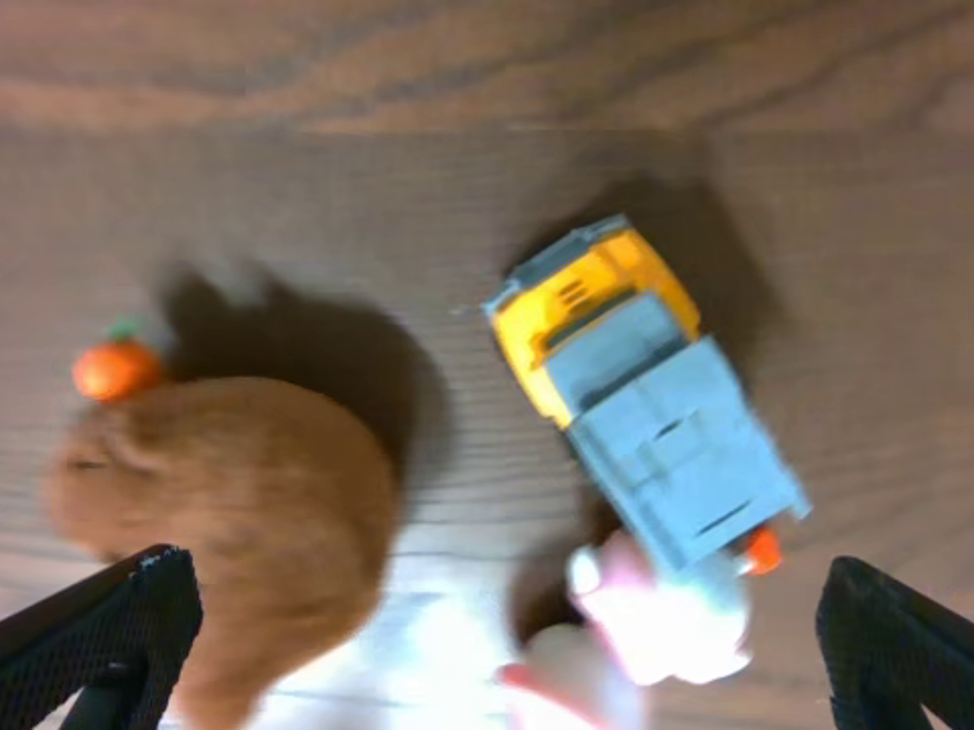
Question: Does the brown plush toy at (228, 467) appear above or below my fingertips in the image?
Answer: above

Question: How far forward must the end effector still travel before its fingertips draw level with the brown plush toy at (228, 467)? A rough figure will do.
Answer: 9 cm

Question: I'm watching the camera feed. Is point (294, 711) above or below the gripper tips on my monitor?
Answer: below

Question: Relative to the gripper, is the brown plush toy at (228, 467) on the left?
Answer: yes

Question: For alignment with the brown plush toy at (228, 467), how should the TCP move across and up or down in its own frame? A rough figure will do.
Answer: left 8 cm / down 4 cm

